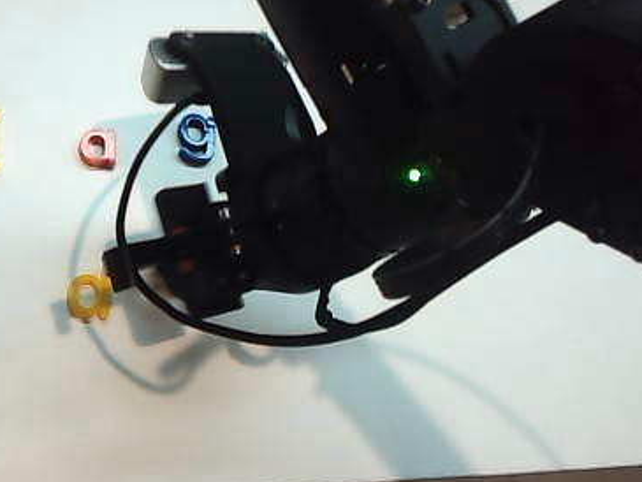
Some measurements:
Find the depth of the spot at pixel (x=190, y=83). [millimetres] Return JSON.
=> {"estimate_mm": 355}
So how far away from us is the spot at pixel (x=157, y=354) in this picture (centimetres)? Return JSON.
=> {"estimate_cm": 43.2}
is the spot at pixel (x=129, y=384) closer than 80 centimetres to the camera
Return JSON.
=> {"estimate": true}
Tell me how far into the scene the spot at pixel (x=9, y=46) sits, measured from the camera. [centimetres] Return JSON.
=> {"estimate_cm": 45.7}
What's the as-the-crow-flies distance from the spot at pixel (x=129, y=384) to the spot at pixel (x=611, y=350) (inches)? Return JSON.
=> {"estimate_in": 13.2}
